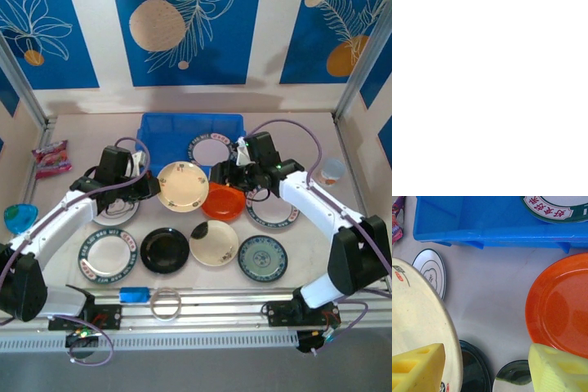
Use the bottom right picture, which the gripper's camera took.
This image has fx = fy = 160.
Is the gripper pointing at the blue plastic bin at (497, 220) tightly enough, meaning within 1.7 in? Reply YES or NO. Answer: NO.
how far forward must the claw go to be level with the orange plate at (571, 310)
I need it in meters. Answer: Approximately 0.107 m.
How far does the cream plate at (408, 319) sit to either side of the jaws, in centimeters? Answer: Left by 8.5 cm.
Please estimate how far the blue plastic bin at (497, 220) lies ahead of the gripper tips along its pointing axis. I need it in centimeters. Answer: Approximately 24.5 cm.
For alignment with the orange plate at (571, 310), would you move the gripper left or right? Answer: Right.
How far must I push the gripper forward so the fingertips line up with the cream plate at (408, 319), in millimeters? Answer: Approximately 73 mm.
